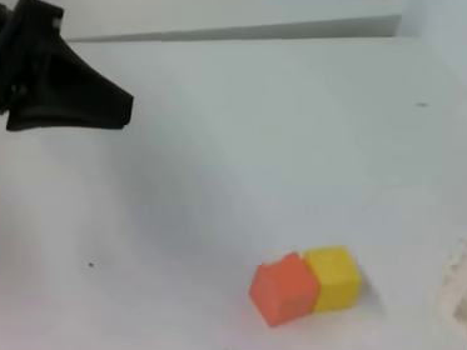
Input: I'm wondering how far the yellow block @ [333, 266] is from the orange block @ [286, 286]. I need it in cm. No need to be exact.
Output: Somewhere around 5 centimeters.
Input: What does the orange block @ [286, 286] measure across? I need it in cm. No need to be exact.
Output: 5 centimeters or so.
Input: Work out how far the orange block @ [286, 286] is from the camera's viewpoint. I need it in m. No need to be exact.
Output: The depth is 0.57 meters.
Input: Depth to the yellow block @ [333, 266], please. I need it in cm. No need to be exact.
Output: Depth: 59 centimeters.
